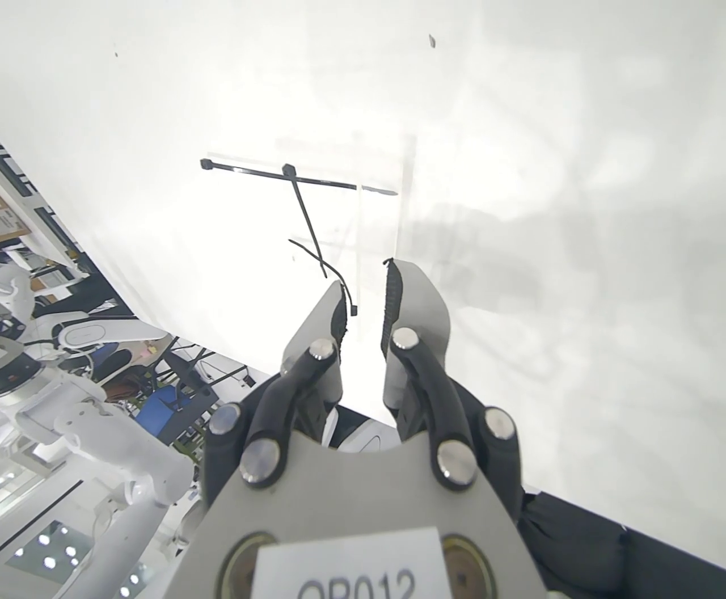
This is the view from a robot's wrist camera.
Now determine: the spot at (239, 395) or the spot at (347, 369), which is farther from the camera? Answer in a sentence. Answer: Checking the spot at (239, 395) against the spot at (347, 369), the farther from the camera turns out to be the spot at (239, 395).
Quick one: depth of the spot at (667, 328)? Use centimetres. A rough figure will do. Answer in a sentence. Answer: The distance from the camera to the spot at (667, 328) is 11 cm.
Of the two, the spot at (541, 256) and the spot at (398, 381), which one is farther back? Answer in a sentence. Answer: Looking at the spot at (541, 256) and the spot at (398, 381), the one further back is the spot at (541, 256).
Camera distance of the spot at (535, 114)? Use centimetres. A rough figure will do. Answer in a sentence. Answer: The spot at (535, 114) sits 9 cm from the camera.
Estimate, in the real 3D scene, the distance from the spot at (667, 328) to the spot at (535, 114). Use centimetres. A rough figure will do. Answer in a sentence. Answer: The Euclidean distance from the spot at (667, 328) to the spot at (535, 114) measures 10 cm.
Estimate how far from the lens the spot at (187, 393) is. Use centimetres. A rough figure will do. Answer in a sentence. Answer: The spot at (187, 393) lies at roughly 261 cm from the camera.
